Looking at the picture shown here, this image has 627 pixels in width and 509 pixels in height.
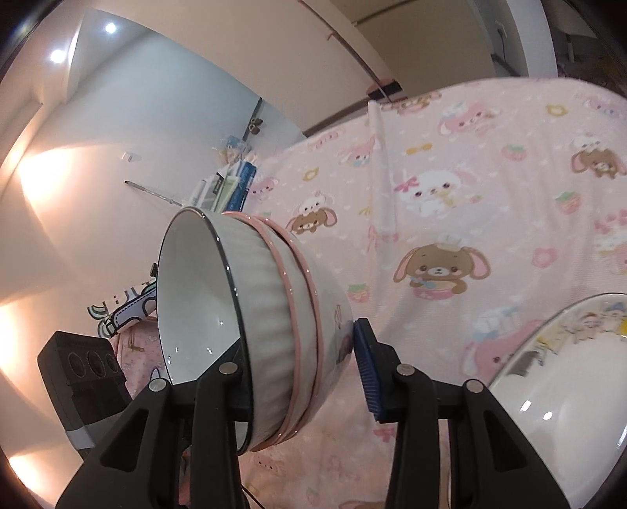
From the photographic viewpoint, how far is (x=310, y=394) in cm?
8.4

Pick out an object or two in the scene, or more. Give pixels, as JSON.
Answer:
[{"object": "wall", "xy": [43, 176]}]

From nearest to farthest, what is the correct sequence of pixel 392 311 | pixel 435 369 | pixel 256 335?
pixel 256 335 → pixel 435 369 → pixel 392 311

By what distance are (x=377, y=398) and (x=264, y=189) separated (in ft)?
1.475

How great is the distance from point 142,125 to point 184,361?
2811 millimetres

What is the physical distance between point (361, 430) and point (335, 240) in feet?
0.723

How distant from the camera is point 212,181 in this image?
0.492m

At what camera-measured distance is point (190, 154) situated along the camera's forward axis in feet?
7.300

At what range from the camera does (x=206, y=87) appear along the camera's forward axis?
2.349 meters

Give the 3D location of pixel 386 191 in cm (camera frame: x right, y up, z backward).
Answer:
(8.7, 8.2, -26.5)

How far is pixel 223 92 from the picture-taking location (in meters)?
2.557

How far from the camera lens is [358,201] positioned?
29.2cm

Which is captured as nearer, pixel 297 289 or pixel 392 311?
pixel 297 289

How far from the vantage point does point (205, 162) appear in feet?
7.762

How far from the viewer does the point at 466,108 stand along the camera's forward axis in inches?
8.45

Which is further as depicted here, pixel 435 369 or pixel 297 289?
pixel 435 369

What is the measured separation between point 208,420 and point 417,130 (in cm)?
34.5

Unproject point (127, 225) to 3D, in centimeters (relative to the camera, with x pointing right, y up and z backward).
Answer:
(-165.9, 32.5, -168.7)
